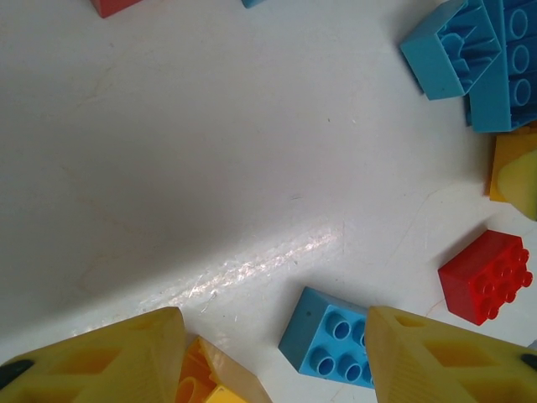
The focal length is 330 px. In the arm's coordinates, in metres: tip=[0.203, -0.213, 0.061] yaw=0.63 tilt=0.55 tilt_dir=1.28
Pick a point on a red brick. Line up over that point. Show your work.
Red brick: pixel (487, 274)
Where the gripper would land: (224, 274)
Error right in the image ≈ 0.142 m
Error up in the image ≈ -0.018 m
Image right, in the arm's axes = (cos(yaw), sin(yaw)) = (cos(0.63), sin(0.63)) = (0.808, 0.589)
Image up, in the arm's axes = (-sin(yaw), cos(yaw)) = (-0.589, 0.808)
Move = error right × image right + error up × image up = 0.142 × (0.808, 0.589) + (-0.018) × (-0.589, 0.808) = (0.125, 0.069) m
New position = tip + move = (0.203, -0.213) + (0.125, 0.069) = (0.328, -0.144) m
Length of the move = √(0.125² + 0.069²) = 0.143 m
Lined up already (within 0.02 m)? 0.143 ≥ 0.02, so no
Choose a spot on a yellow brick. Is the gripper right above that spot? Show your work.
Yellow brick: pixel (205, 378)
Where the gripper would land: (224, 274)
Error right in the image ≈ -0.015 m
Error up in the image ≈ -0.029 m
Image right, in the arm's axes = (cos(yaw), sin(yaw)) = (cos(0.63), sin(0.63)) = (0.808, 0.589)
Image up, in the arm's axes = (-sin(yaw), cos(yaw)) = (-0.589, 0.808)
Move = error right × image right + error up × image up = -0.015 × (0.808, 0.589) + (-0.029) × (-0.589, 0.808) = (0.005, -0.032) m
New position = tip + move = (0.203, -0.213) + (0.005, -0.032) = (0.208, -0.245) m
Length of the move = √(0.005² + (-0.032)²) = 0.032 m
Lined up (within 0.02 m)? 0.032 ≥ 0.02, so no
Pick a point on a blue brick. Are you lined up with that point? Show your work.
Blue brick: pixel (331, 340)
Where the gripper would land: (224, 274)
Error right in the image ≈ 0.040 m
Error up in the image ≈ -0.029 m
Image right, in the arm's axes = (cos(yaw), sin(yaw)) = (cos(0.63), sin(0.63)) = (0.808, 0.589)
Image up, in the arm's axes = (-sin(yaw), cos(yaw)) = (-0.589, 0.808)
Move = error right × image right + error up × image up = 0.040 × (0.808, 0.589) + (-0.029) × (-0.589, 0.808) = (0.049, 0.000) m
New position = tip + move = (0.203, -0.213) + (0.049, 0.000) = (0.252, -0.213) m
Length of the move = √(0.049² + 0.000²) = 0.049 m
Lined up (within 0.02 m)? 0.049 ≥ 0.02, so no
